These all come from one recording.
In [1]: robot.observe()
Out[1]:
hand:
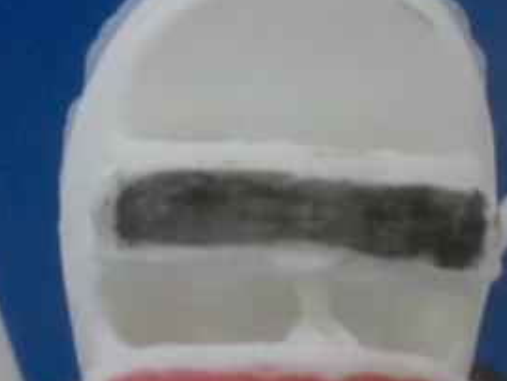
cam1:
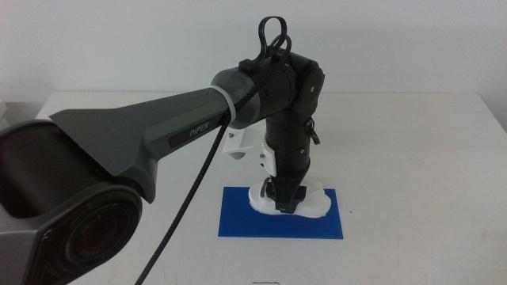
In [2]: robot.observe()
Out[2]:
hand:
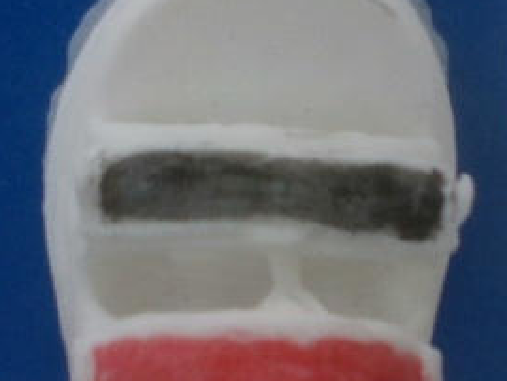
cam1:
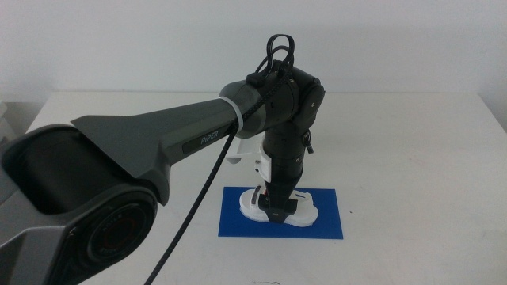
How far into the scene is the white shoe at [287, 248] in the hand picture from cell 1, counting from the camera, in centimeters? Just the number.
9

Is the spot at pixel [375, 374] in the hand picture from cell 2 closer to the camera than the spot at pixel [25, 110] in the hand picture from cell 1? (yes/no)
Yes

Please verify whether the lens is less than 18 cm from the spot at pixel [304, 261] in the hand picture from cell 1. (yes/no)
Yes

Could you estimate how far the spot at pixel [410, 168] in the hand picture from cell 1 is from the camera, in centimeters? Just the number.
9

